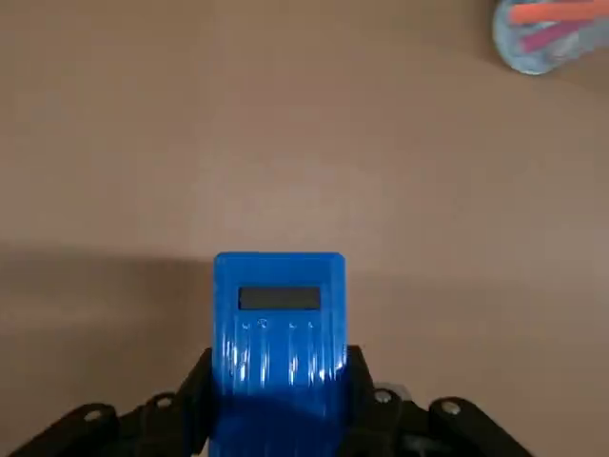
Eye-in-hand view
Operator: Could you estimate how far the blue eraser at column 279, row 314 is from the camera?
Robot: Roughly 13.1 centimeters.
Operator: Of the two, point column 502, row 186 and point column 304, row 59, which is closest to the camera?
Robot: Going with point column 304, row 59.
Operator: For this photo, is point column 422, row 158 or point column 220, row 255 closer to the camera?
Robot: It looks like point column 220, row 255 is nearer.
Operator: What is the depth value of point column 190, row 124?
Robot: About 27.0 centimeters.
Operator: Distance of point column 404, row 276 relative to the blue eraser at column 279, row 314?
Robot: Estimated: 20.8 centimeters.
